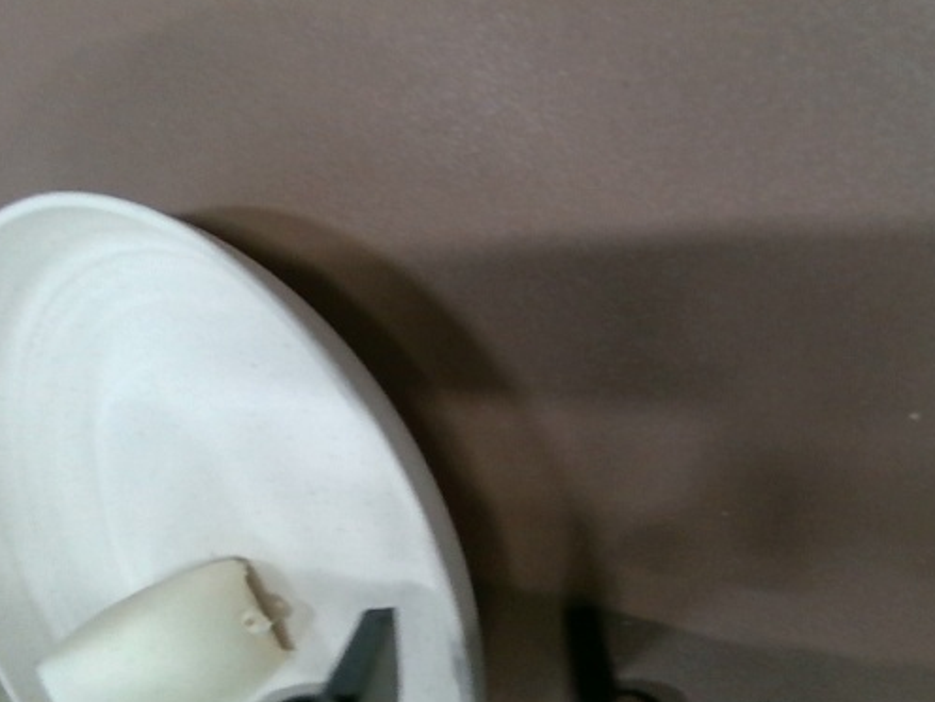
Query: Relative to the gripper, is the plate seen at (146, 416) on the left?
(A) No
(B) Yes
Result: B
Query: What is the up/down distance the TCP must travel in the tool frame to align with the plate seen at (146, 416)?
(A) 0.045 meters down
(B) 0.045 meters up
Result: B
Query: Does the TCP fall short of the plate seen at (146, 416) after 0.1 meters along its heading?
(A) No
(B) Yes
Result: A
